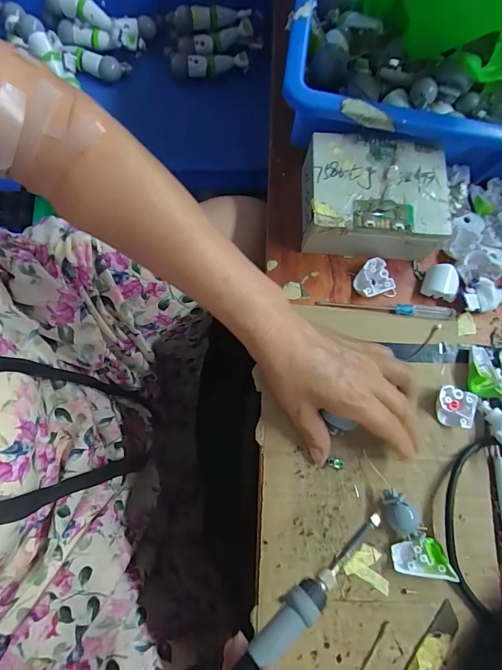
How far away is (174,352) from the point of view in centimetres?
53.0

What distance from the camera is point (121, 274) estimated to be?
0.386m

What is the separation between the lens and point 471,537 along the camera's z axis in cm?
30.9

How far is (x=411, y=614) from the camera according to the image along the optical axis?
0.294 metres

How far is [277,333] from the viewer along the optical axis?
0.270 metres

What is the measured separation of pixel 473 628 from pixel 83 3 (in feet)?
3.004

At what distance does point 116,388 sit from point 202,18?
64.6 centimetres

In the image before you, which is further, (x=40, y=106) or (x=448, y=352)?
(x=448, y=352)

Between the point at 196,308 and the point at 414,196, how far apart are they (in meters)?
0.245

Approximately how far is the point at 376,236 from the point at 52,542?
1.315 feet

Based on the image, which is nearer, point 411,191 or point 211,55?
point 411,191

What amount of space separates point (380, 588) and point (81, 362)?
341mm

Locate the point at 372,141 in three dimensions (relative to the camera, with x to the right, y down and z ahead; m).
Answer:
(0.107, -0.171, 0.340)

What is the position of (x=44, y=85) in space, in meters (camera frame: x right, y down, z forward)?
(-0.121, -0.146, 0.224)

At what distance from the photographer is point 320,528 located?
12.01 inches

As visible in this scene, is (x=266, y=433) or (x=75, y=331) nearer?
(x=266, y=433)

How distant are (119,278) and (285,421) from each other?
0.218 m

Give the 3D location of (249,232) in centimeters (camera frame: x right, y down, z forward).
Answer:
(-0.2, -10.5, 39.5)

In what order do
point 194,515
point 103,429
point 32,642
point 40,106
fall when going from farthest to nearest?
point 194,515
point 103,429
point 32,642
point 40,106

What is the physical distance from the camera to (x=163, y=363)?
539 millimetres

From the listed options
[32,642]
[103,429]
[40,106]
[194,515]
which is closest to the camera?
[40,106]

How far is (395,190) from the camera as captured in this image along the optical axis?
33.0 cm

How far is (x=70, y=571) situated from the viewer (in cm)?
36.0
